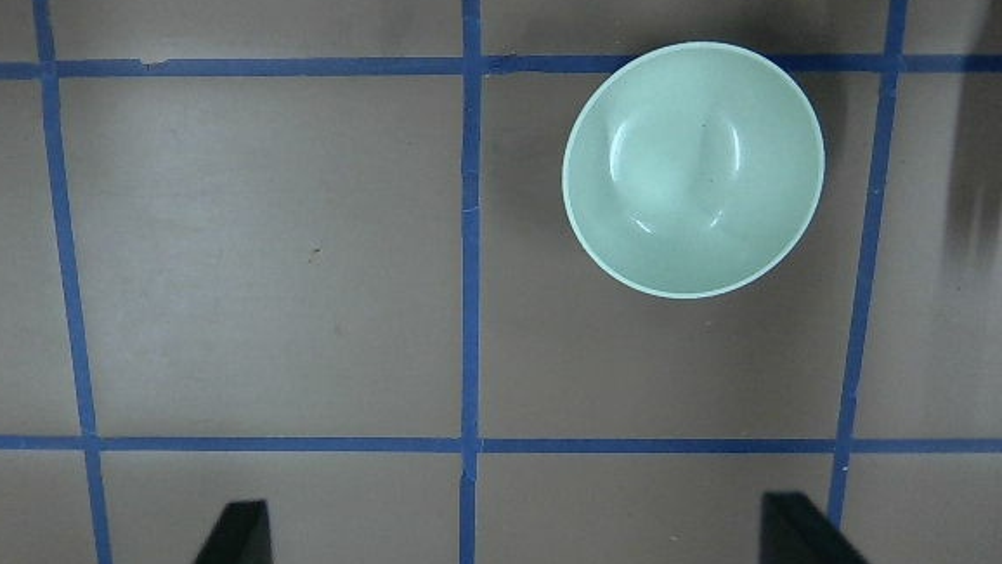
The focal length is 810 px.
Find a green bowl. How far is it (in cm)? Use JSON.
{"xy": [696, 153], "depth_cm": 46.8}
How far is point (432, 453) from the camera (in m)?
0.520
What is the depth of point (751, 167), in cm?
45.6
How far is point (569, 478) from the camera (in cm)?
52.2
